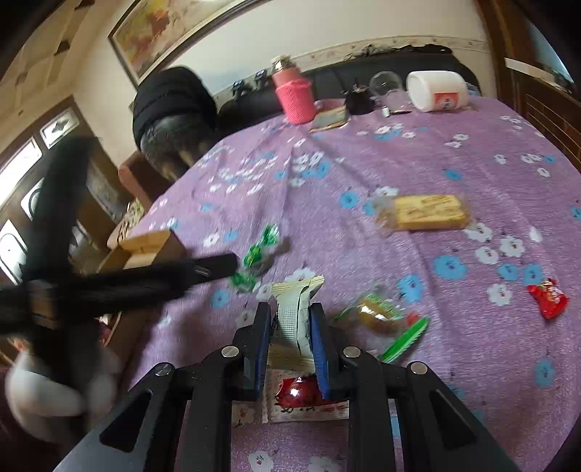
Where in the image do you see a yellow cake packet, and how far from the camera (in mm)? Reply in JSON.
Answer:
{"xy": [428, 212], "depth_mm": 156}

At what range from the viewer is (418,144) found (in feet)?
0.79

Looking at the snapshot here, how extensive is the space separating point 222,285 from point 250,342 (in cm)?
13.8

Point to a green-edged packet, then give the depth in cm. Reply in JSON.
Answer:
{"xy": [381, 316], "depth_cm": 11.8}

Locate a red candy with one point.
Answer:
(548, 297)

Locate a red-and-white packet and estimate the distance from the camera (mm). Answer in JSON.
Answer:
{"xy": [305, 399], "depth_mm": 105}

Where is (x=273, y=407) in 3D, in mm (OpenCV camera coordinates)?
(-8, 95, 111)

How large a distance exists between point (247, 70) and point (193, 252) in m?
1.74

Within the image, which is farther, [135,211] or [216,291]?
[135,211]

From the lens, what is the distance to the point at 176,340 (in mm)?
185

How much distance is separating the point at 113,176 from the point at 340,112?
11.365 feet

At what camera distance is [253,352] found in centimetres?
7.7

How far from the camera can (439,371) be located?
0.09 m

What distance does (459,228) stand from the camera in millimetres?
145

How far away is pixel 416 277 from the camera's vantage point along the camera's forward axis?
0.14m

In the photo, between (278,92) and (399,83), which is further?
(278,92)

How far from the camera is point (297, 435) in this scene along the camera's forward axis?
0.10m

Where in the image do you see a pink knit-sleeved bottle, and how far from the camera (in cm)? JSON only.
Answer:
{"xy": [295, 97], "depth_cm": 42.8}

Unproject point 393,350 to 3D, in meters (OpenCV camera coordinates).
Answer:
(0.059, 0.055, 0.104)

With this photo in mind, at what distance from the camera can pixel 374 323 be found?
0.398ft

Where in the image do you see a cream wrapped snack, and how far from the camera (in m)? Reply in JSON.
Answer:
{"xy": [295, 316], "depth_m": 0.108}

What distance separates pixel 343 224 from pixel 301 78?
428 mm
